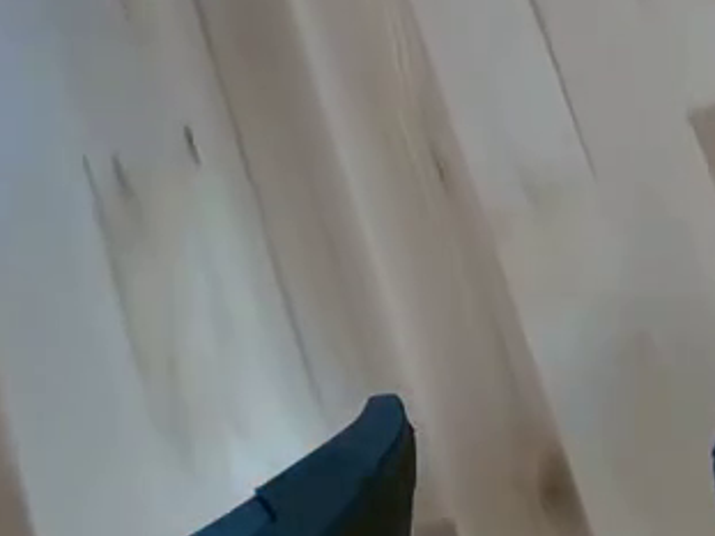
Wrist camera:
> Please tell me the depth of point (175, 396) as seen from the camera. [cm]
Approx. 26.8 cm.
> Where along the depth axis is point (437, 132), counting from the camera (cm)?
Approx. 28.2 cm.
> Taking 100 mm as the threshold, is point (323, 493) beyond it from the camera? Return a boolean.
False
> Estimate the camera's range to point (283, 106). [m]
Approx. 0.290 m.
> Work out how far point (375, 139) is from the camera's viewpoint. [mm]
Approx. 284 mm.
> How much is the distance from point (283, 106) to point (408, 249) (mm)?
Approx. 72 mm.
